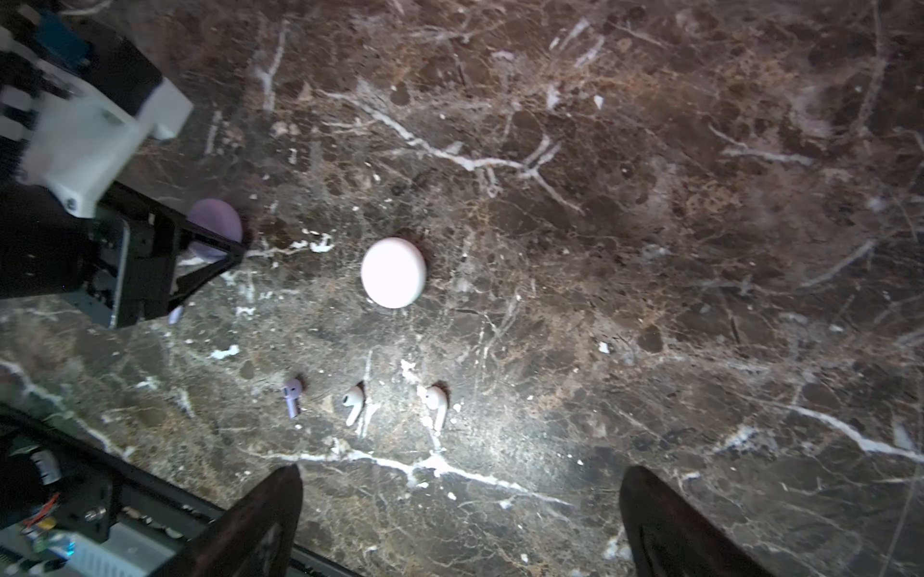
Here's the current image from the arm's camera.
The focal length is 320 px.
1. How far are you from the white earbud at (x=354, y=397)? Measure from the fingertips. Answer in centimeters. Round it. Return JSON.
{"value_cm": 20}
